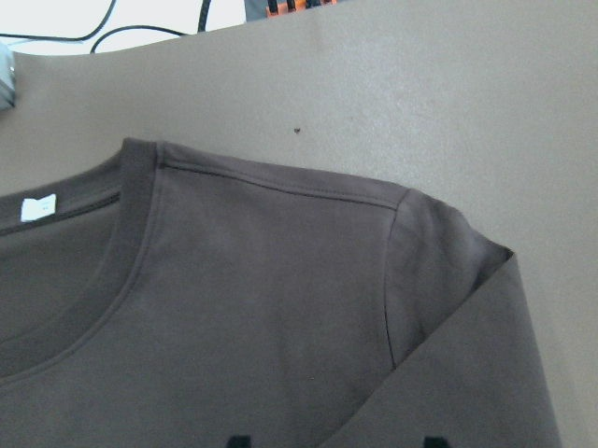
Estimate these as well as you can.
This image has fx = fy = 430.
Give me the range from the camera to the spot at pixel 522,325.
Around 19.9 centimetres.
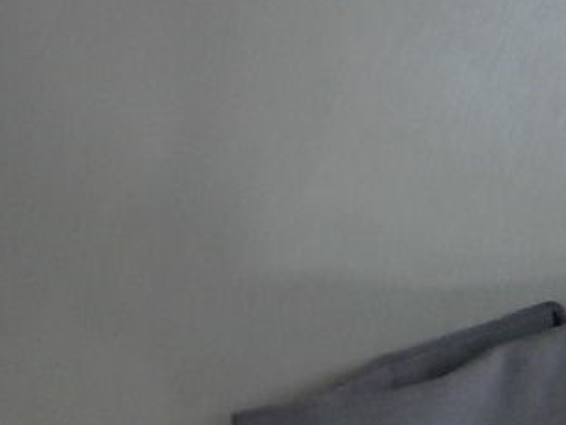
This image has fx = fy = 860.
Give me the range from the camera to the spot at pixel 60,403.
Around 19.5 centimetres.
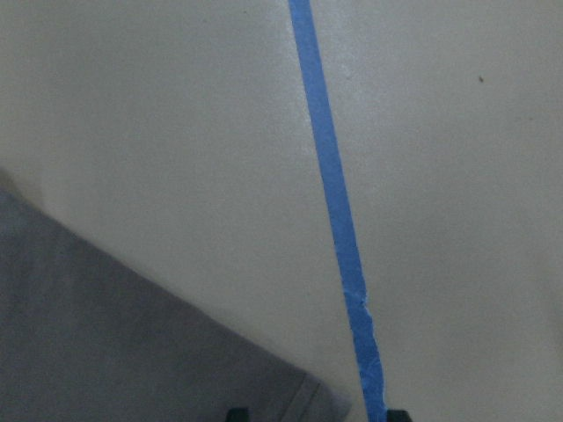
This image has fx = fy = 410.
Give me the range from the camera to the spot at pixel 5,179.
Around 19.7 centimetres.
